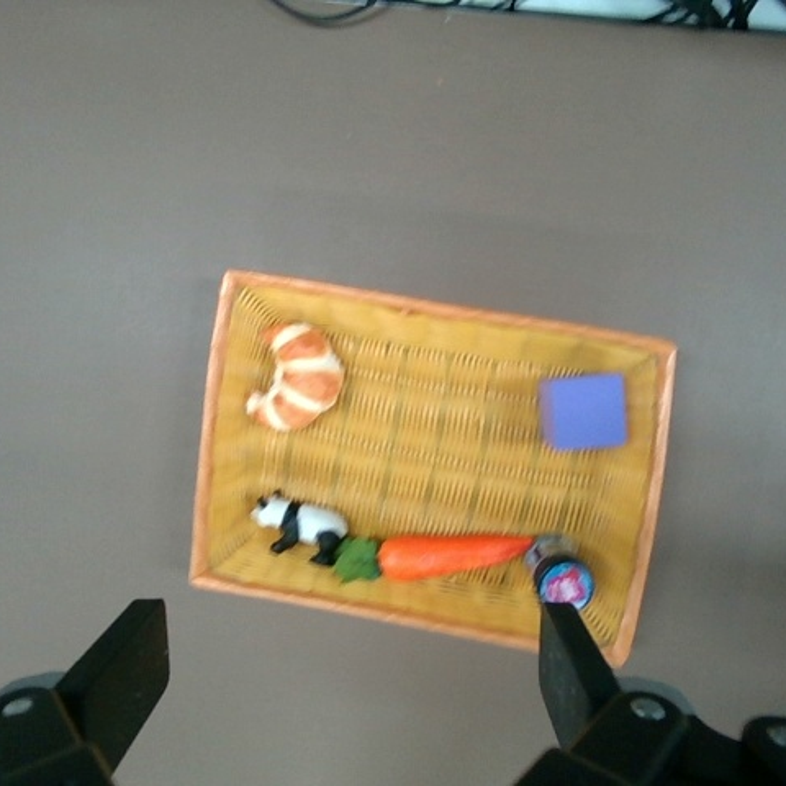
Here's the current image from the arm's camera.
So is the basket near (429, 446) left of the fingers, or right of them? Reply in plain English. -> To reach the basket, the hand has to go right.
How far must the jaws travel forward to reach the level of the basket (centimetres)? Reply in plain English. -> The gripper's remaining advance to be level with the basket is 44.4 centimeters.
